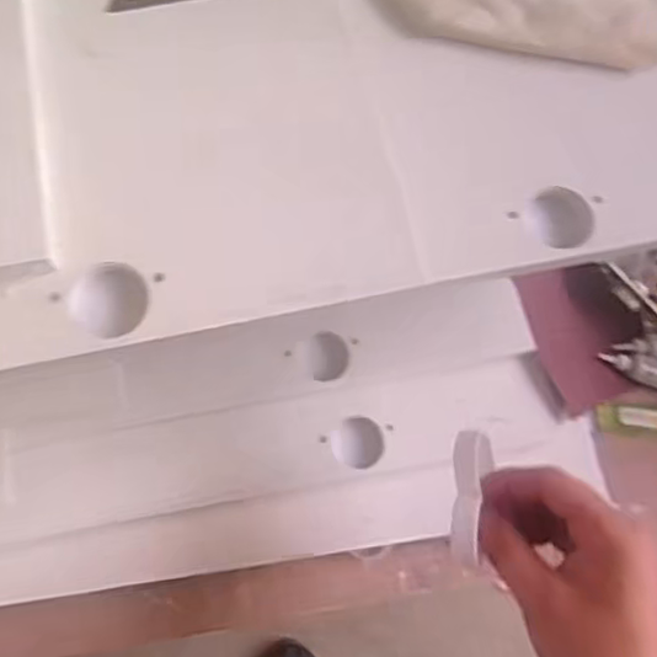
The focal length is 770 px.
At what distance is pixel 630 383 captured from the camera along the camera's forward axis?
2.102 feet

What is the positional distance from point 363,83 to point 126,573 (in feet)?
1.133

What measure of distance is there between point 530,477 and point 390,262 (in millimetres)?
147

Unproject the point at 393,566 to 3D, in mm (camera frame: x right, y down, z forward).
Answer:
(44, 169, 585)

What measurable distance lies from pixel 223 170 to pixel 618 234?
0.211 m

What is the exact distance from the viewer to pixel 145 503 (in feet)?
1.671

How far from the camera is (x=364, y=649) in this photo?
1358 millimetres

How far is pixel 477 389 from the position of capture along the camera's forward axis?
56.2 cm

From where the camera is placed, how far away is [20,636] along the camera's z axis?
54.3 cm

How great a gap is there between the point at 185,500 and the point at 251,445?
0.188 ft

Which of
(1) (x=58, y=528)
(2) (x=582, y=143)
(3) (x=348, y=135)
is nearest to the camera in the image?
(3) (x=348, y=135)

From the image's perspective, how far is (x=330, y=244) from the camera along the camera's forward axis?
36.9 cm

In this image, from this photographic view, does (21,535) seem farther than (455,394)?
No

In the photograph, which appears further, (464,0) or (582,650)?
(464,0)

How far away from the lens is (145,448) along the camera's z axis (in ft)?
1.669

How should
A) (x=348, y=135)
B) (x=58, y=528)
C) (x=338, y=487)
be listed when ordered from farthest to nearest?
(x=338, y=487) → (x=58, y=528) → (x=348, y=135)

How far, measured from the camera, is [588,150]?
43.7cm

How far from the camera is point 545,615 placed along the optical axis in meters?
0.397

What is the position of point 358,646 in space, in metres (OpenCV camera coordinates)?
(0.043, 0.522, 1.360)

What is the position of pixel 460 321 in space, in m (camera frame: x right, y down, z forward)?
(0.091, -0.007, 0.560)

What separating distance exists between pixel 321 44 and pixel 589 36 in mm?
153

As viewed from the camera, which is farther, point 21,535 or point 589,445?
point 589,445

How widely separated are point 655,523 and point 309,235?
0.397 meters
